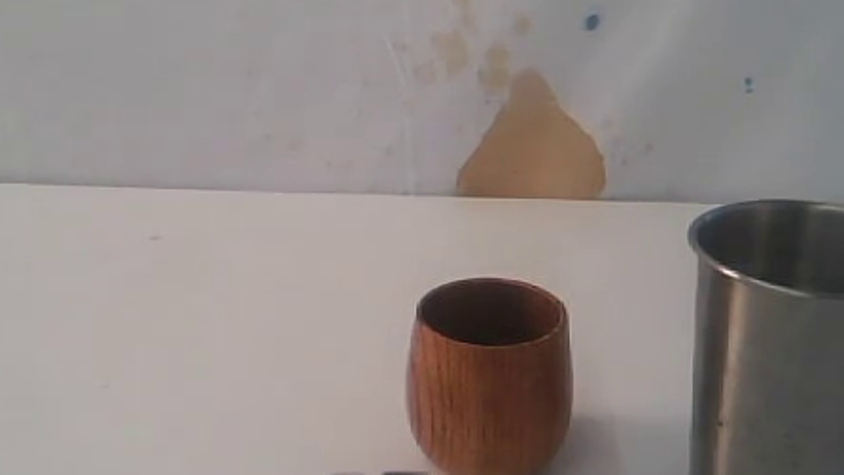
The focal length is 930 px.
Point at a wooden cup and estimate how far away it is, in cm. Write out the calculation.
Location: (492, 383)
Edges: (407, 383), (570, 383)
Apparent size = 570 − 407 = 163 px
True size ≈ 7.2 cm
Distance = focal length × true size / apparent size = 930 × 7.2 / 163 = 41.1 cm
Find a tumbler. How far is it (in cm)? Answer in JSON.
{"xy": [799, 366], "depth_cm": 34.5}
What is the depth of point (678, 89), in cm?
64.7
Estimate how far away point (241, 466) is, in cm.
43.7
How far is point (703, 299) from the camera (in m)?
0.371
